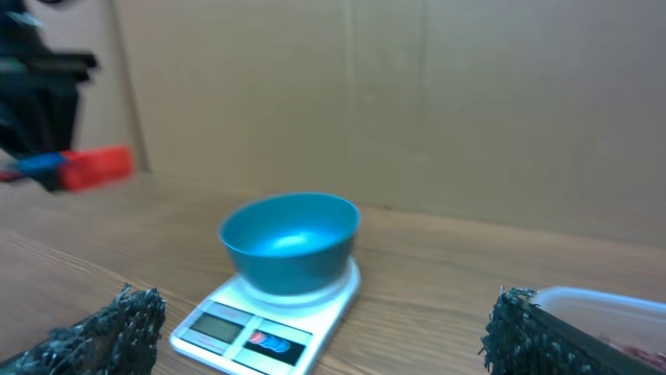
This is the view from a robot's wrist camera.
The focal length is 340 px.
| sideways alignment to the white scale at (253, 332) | left 0.081 meters |
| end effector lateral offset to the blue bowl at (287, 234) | left 0.063 meters |
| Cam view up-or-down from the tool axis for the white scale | down |
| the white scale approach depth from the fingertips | 0.183 meters |
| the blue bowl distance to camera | 0.481 meters |
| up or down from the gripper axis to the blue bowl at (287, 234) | down |
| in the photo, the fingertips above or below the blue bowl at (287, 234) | below |
